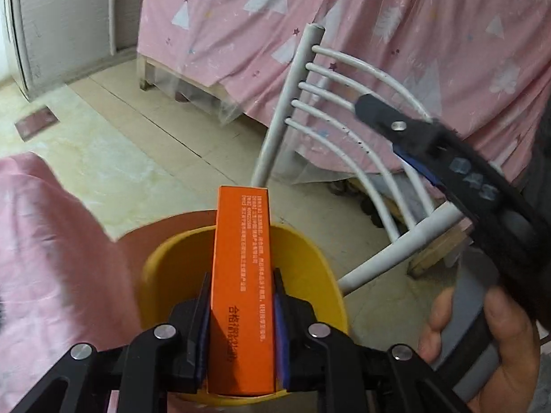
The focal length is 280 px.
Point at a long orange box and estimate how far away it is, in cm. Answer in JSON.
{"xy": [243, 288], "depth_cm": 10.2}
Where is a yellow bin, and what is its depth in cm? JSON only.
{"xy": [298, 261], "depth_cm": 36.5}
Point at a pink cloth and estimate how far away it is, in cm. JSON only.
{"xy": [7, 265], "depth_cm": 14.3}
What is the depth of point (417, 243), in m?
0.305
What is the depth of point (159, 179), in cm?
118.5
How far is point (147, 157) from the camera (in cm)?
125.4
